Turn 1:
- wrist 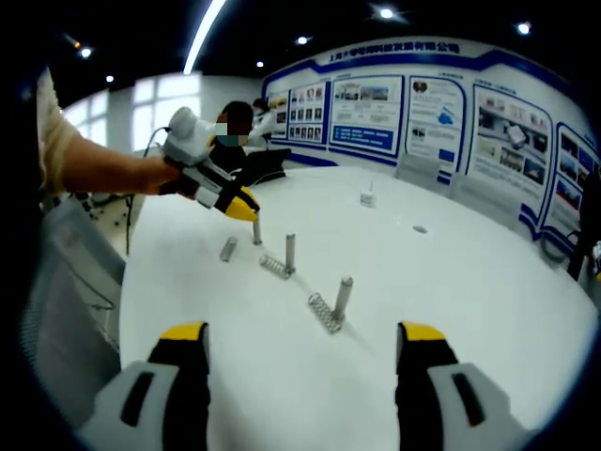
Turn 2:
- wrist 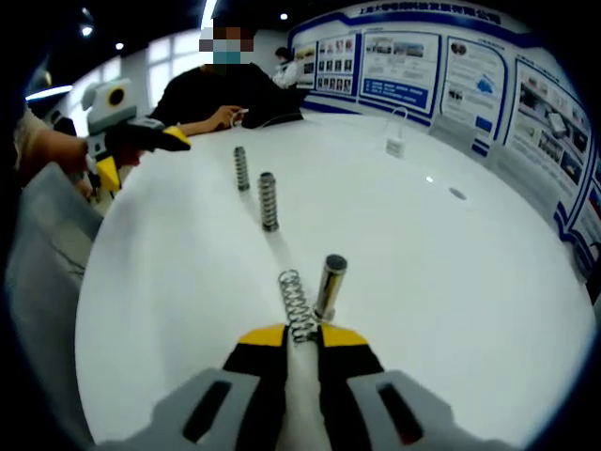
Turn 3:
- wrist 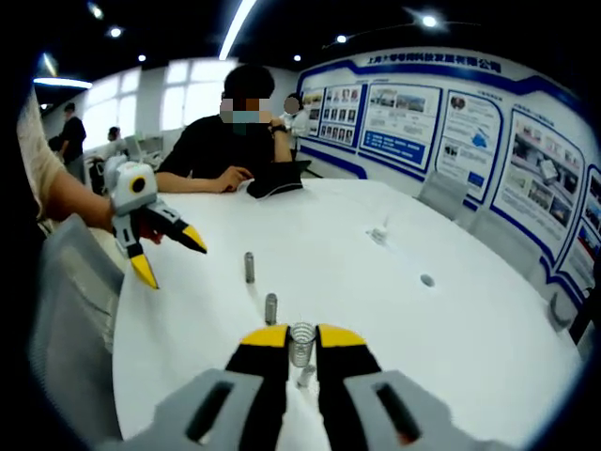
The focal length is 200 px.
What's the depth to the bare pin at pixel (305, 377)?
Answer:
Looks like 0.5ft.
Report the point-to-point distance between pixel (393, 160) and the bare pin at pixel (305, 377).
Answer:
About 8.4ft.
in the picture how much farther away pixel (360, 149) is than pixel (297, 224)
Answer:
I'd say 7.0ft.
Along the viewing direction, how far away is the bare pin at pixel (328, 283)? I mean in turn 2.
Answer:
0.3ft, roughly.
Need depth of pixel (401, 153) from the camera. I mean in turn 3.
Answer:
It's roughly 6.8ft from the lens.
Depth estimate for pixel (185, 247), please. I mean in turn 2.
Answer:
Maybe 0.5ft.
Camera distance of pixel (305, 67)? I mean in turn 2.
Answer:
I'd estimate 9.5ft.
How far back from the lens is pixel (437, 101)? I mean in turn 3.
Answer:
Depth: 4.6ft.
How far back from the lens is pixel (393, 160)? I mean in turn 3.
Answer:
It's roughly 7.2ft from the lens.
